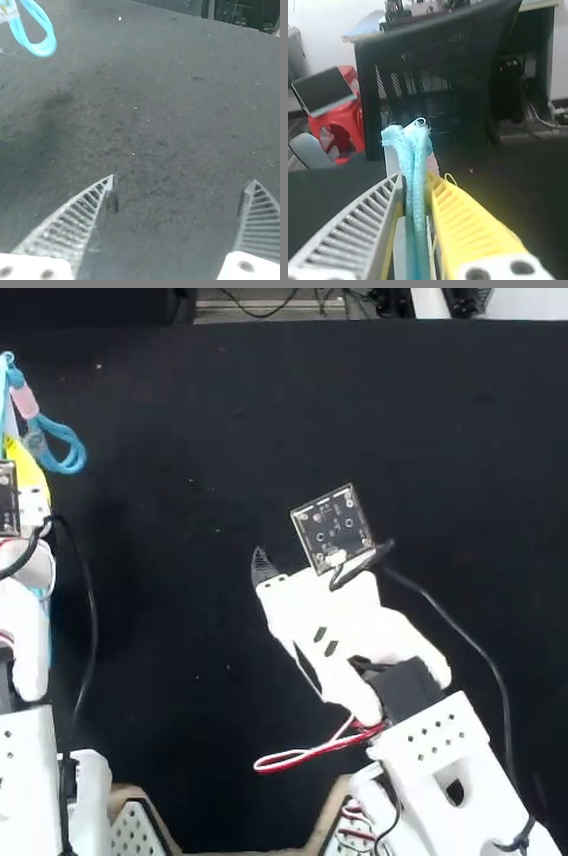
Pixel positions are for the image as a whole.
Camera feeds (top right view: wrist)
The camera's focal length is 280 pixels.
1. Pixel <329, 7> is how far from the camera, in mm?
1779mm.
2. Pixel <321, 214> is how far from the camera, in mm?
506mm.
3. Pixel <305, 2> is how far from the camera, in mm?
1792mm.
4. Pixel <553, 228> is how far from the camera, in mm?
361mm.
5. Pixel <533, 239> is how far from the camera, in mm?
353mm.
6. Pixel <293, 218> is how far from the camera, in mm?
510mm.
